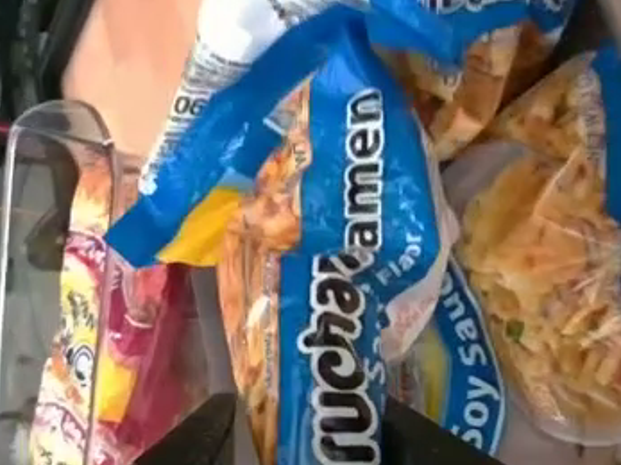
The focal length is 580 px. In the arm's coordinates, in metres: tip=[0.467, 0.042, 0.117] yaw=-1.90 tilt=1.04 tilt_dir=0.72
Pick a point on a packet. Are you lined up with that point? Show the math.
Packet: at (569, 369)
Where the gripper would land, going straight down: (464, 403)
Offset right in the picture ≈ 0.012 m
Offset up in the picture ≈ 0.007 m
Picture right, in the arm's axes = (cos(yaw), sin(yaw)) = (cos(-1.90), sin(-1.90)) = (-0.323, -0.946)
Picture up, in the arm's axes = (-sin(yaw), cos(yaw)) = (0.946, -0.323)
Move = offset right × picture right + offset up × picture up = 0.012 × (-0.323, -0.946) + 0.007 × (0.946, -0.323) = (0.003, -0.014) m
Target = tip + move = (0.467, 0.042) + (0.003, -0.014) = (0.470, 0.028) m
Length of the move = √(0.003² + (-0.014)²) = 0.014 m
Lined up (within 0.02 m)? 0.014 < 0.02, so yes
